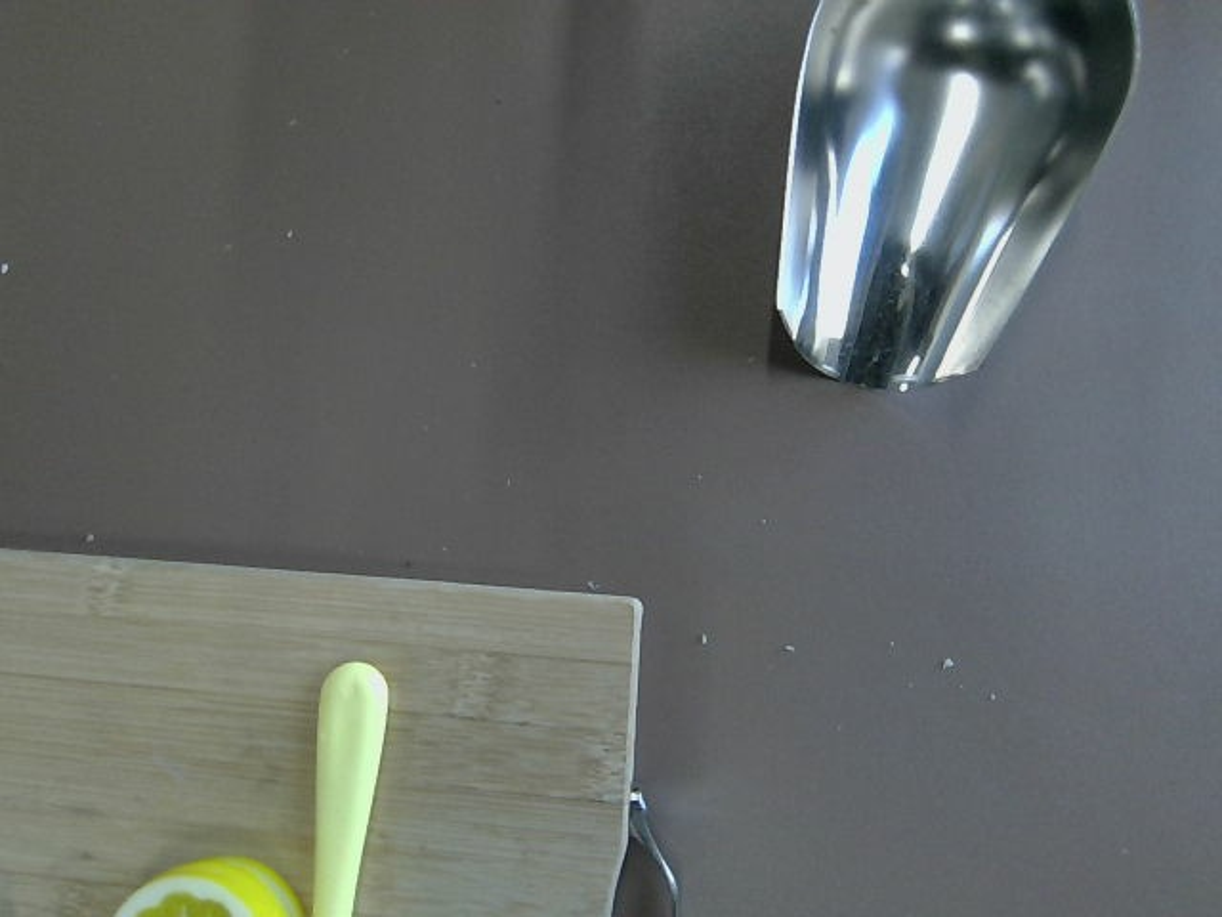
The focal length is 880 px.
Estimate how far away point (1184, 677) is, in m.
0.291
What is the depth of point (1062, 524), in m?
0.297
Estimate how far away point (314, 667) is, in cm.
29.9
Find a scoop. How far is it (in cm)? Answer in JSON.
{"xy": [957, 119], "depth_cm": 28.6}
